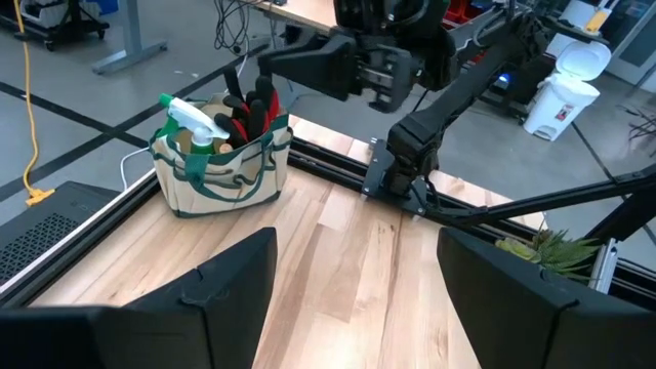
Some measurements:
- What's the z-distance of the gardening bag @ [221, 173] from the camera?
- approx. 0.433 meters
- What's the z-distance of pixel [82, 63] from the camera?
- approx. 2.300 meters
- What's the z-distance of pixel [100, 148] from the camera?
- approx. 1.736 meters
- What's the z-distance of pixel [354, 142] from the camera?
- approx. 0.778 meters
- What's the z-distance of pixel [26, 152] from the camera?
- approx. 1.591 meters
- What's the z-distance of pixel [458, 85] from the camera?
- approx. 0.563 meters
- Between the gardening bag @ [221, 173] and pixel [458, 85], what's the distance?
- approx. 0.413 meters
